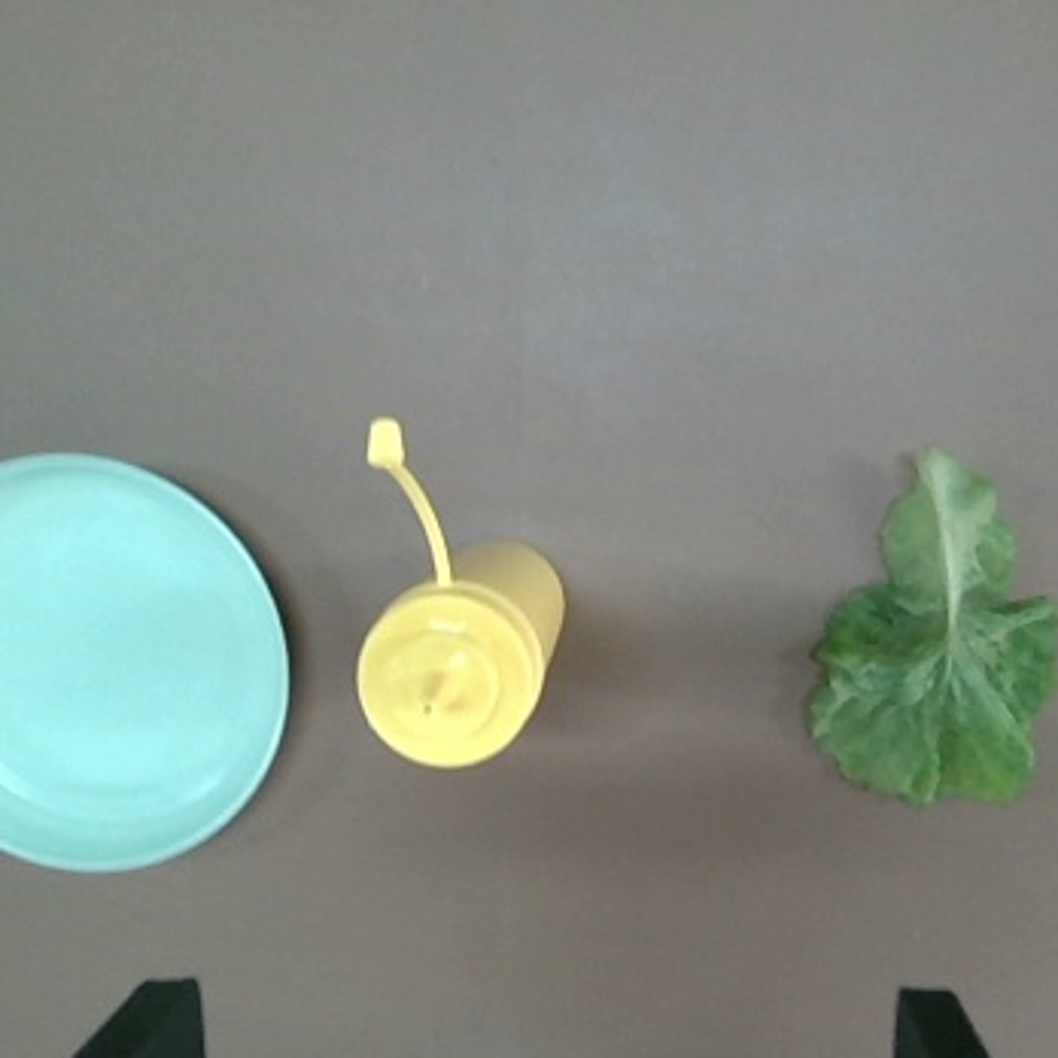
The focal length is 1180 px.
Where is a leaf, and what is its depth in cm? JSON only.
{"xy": [937, 661], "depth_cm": 55.6}
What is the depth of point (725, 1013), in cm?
59.8
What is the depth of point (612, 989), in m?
0.597
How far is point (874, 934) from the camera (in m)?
0.591
